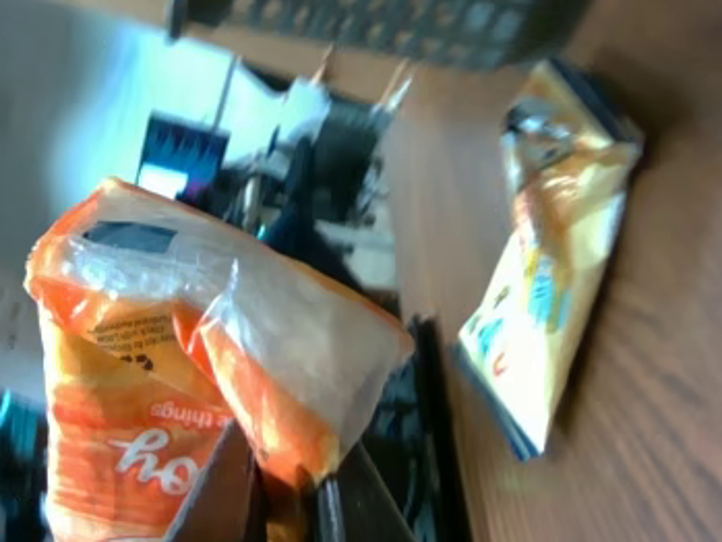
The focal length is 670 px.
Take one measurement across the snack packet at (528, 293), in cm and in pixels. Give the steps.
True size ≈ 19.8 cm
Edge pixels: (496, 407), (589, 83)
Size in pixels = √((589 - 496)² + (407 - 83)²) = 337 px
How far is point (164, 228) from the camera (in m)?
0.10
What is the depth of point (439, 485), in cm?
45.7
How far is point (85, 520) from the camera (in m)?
0.11
